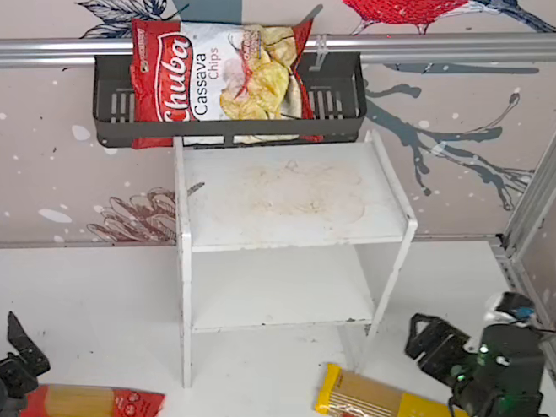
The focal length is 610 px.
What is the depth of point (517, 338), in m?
0.672
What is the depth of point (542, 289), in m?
1.194
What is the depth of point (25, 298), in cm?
115.1
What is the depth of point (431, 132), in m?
1.099
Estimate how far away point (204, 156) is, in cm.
89.0
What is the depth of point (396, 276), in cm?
83.0
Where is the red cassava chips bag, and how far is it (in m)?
(181, 70), 0.881 m
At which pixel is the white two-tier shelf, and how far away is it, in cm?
(307, 238), 78.2 cm
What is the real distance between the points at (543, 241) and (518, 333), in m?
0.630
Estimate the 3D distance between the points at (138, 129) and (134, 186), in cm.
26.4
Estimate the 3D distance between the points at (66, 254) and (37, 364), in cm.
56.1
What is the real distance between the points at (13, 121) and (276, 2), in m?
0.484
